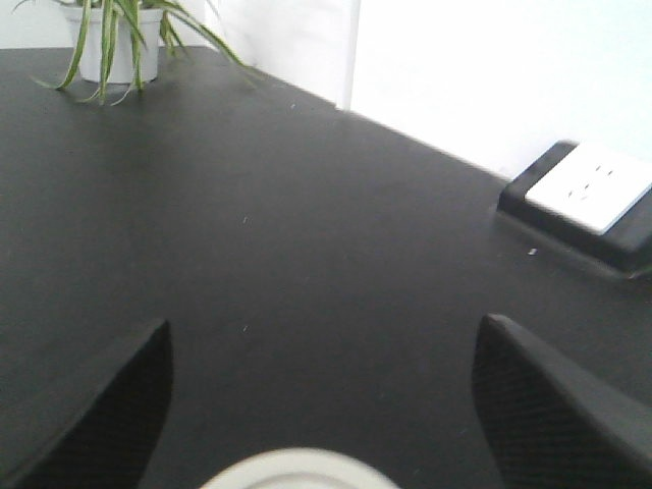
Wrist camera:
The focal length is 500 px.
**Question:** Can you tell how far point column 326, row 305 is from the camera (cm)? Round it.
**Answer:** 38 cm

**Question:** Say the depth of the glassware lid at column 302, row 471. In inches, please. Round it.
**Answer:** 6 in

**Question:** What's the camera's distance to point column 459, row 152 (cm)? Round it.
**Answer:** 71 cm

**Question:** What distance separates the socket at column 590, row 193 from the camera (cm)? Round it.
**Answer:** 50 cm

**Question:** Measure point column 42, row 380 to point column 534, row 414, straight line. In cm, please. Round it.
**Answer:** 29 cm

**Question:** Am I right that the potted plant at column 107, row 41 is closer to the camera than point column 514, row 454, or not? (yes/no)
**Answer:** No

